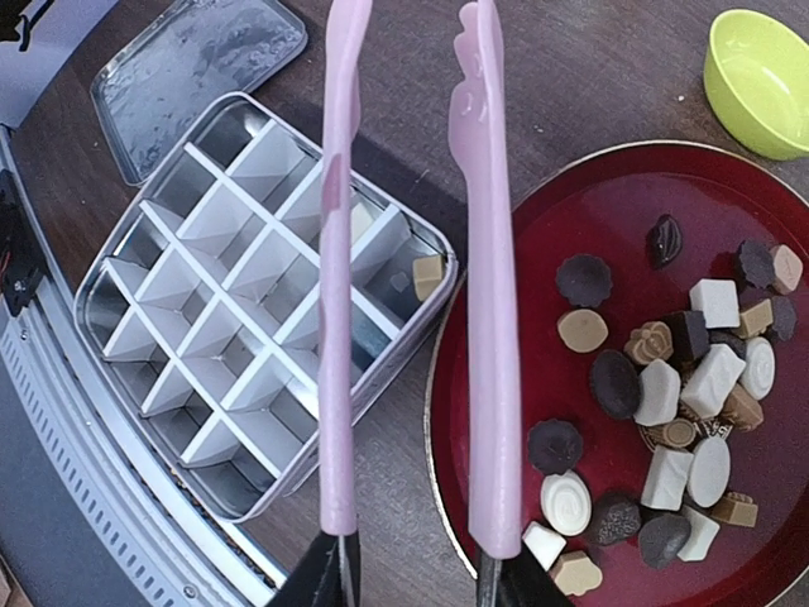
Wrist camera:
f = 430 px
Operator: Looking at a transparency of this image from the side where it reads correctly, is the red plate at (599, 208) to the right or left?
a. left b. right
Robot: b
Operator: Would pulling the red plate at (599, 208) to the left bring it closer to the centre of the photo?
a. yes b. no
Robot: a
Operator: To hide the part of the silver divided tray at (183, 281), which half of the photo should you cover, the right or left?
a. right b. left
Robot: b
